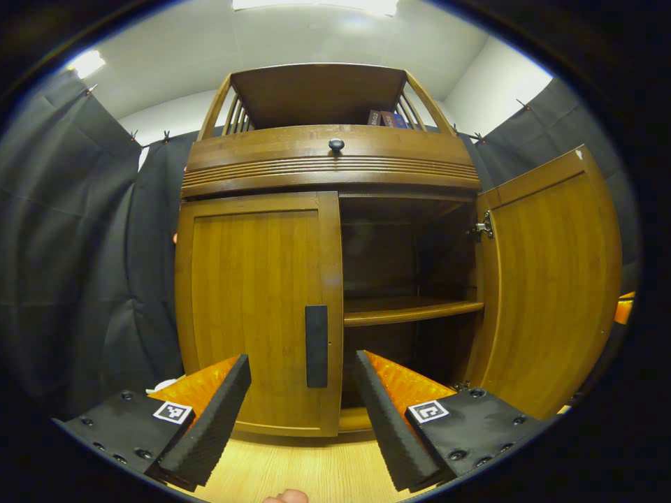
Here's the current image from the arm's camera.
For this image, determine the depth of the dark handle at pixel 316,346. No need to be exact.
approx. 27 cm
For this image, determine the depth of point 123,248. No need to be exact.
approx. 67 cm
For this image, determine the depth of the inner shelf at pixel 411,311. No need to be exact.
approx. 37 cm
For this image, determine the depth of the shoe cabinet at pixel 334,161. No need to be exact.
approx. 36 cm
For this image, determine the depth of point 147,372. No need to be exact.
approx. 60 cm
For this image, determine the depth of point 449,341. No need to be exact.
approx. 47 cm
